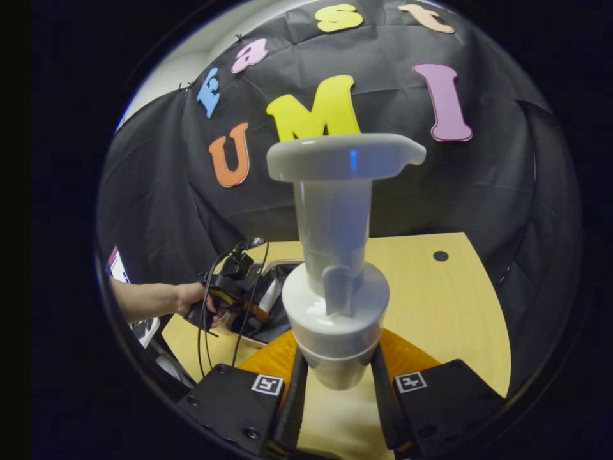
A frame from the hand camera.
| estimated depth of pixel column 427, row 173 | 0.657 metres |
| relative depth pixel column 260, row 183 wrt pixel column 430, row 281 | 0.460 metres |
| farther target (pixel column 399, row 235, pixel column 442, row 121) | Pixel column 399, row 235 |
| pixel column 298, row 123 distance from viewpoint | 0.755 metres |
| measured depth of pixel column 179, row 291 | 0.358 metres |
